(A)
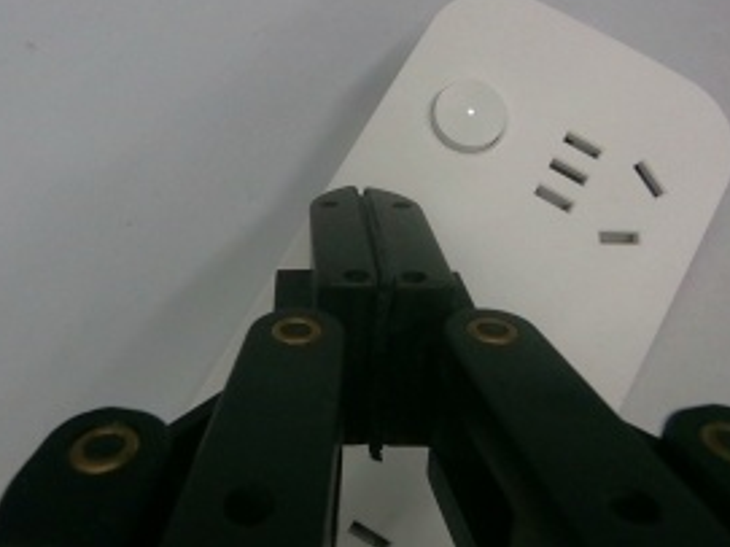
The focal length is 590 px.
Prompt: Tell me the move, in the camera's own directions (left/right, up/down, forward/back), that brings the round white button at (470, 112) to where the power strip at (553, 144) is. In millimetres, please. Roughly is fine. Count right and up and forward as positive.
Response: (17, -6, 0)

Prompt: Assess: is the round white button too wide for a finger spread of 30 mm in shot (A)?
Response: No.

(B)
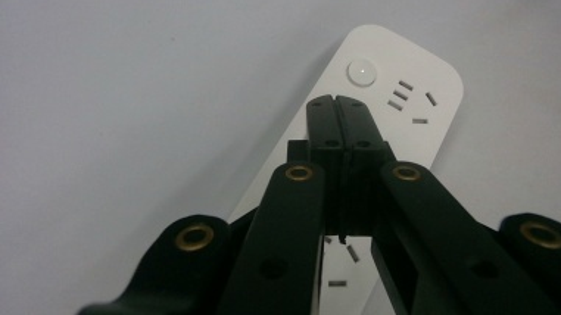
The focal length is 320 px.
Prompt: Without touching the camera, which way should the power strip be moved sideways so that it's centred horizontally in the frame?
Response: left

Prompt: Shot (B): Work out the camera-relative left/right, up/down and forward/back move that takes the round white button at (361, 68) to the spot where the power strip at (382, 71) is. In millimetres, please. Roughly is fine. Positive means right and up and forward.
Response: (11, -1, 3)

